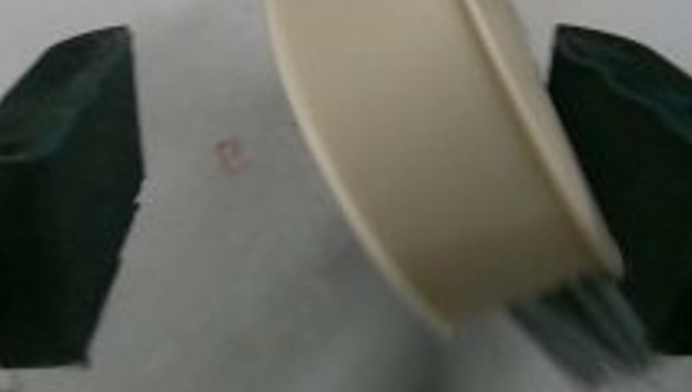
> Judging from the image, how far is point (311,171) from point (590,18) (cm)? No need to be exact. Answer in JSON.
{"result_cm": 16}
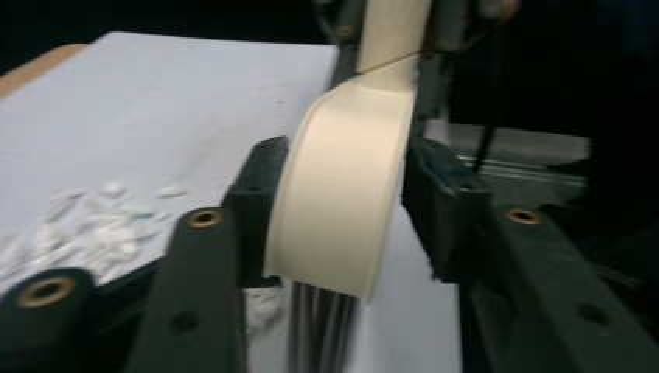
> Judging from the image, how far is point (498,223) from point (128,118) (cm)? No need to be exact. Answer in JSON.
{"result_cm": 38}
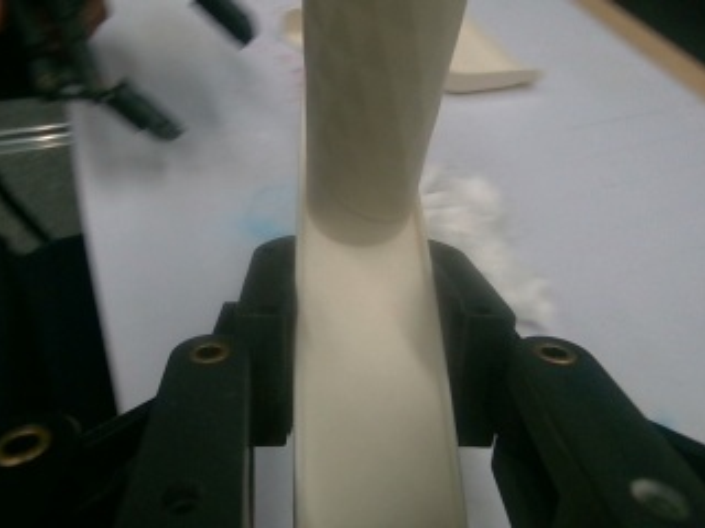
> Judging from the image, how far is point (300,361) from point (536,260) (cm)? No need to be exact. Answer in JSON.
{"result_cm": 23}
